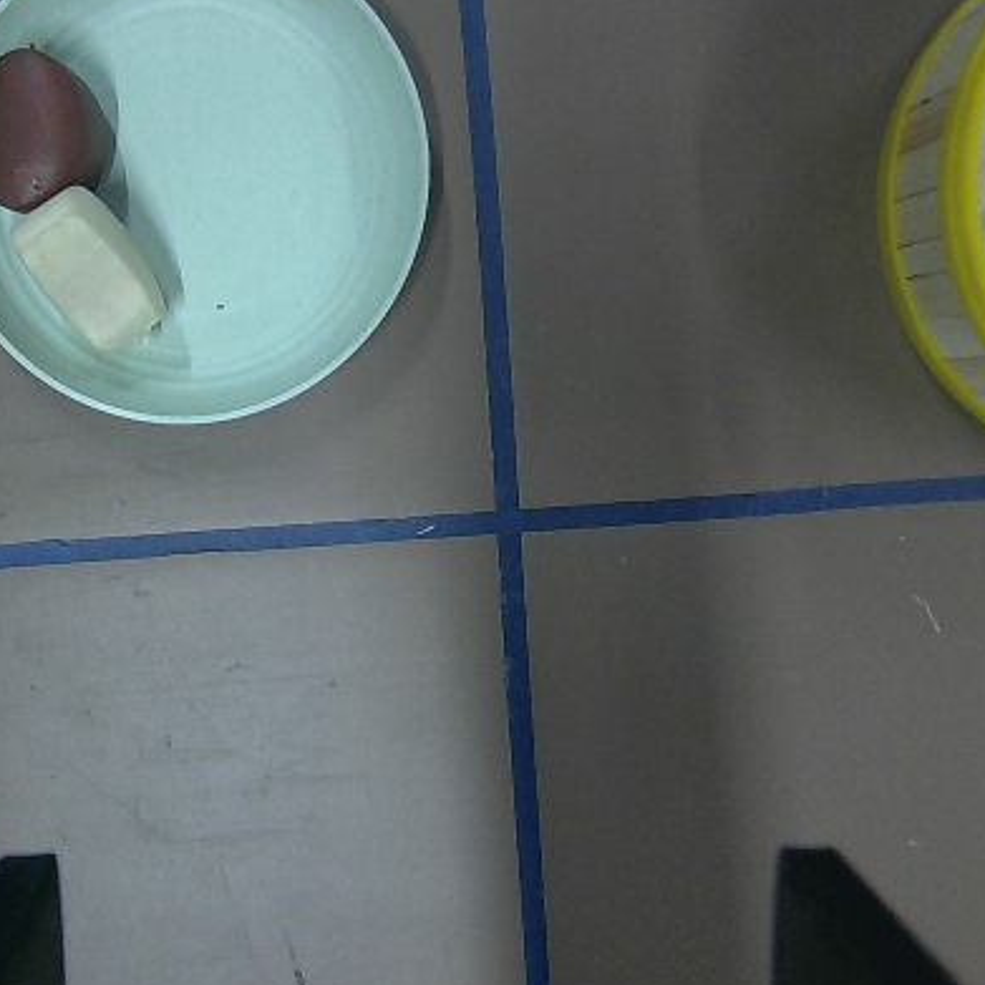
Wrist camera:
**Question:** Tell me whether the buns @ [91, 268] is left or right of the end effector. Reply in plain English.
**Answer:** The buns @ [91, 268] is positioned to the gripper's left.

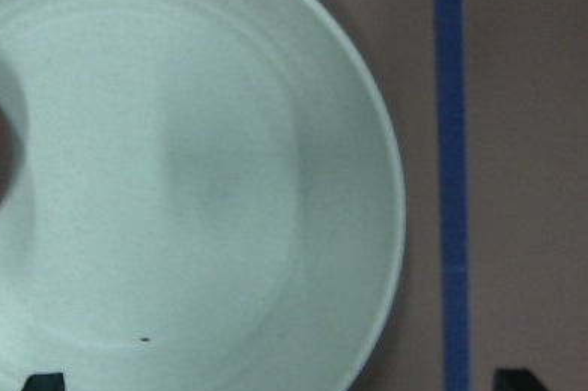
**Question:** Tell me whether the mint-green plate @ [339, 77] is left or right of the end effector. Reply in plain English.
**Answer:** The mint-green plate @ [339, 77] is positioned to the gripper's right.

